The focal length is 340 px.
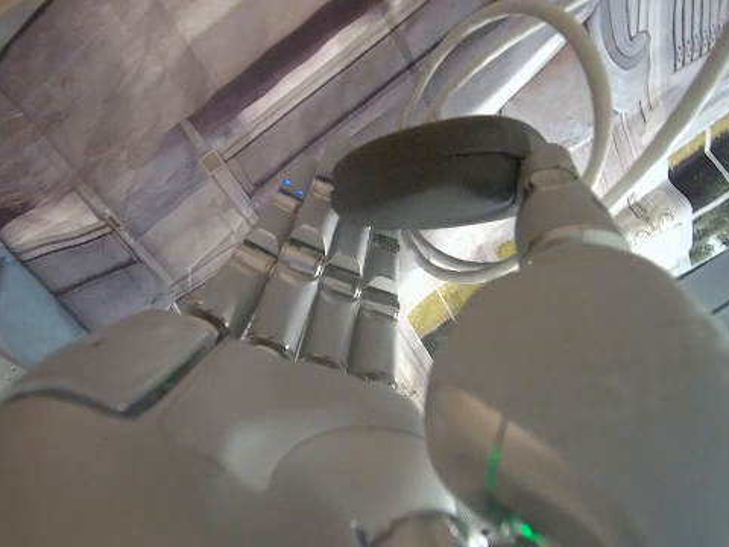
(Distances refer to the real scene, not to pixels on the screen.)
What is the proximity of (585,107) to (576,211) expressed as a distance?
0.641 metres

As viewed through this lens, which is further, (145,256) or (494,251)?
(494,251)

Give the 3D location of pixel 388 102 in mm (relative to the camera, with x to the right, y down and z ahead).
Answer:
(32, -226, 496)

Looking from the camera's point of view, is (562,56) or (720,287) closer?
(562,56)

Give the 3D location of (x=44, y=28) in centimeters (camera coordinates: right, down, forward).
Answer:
(-38.6, -27.3, 39.3)

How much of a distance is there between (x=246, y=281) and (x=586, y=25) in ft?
2.120

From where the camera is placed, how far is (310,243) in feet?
0.391

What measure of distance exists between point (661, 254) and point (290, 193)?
0.825 metres

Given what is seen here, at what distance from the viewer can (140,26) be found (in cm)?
41.1

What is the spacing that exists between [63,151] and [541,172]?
601mm

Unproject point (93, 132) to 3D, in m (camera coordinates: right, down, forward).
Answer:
(-0.371, -0.177, 0.444)

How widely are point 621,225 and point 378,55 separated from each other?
1.718ft

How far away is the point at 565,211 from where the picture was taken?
3.24 inches

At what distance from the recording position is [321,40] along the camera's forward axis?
1.504 feet

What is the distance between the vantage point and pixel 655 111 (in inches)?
24.57

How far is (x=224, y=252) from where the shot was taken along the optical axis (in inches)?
20.53

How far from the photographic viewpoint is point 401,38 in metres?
0.475

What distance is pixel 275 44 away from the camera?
1.463 feet

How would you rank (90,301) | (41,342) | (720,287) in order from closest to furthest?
(41,342)
(90,301)
(720,287)

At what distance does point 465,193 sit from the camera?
106mm

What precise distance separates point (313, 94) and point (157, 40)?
202 millimetres

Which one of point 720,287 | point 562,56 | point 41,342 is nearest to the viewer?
point 41,342

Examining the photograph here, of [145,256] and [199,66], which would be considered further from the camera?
[145,256]
